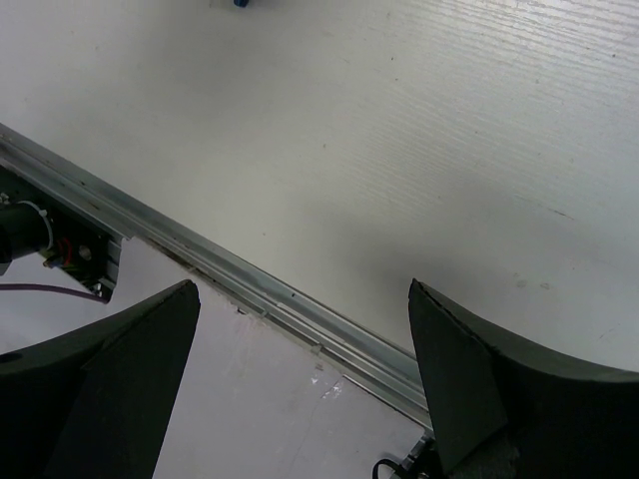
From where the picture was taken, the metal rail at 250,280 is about 15.6 in away.
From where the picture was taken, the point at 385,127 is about 11.1 in away.
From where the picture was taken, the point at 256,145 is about 13.1 in away.
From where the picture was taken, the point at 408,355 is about 13.3 in away.
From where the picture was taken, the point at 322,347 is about 14.9 in away.
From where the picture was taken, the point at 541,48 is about 9.0 in away.
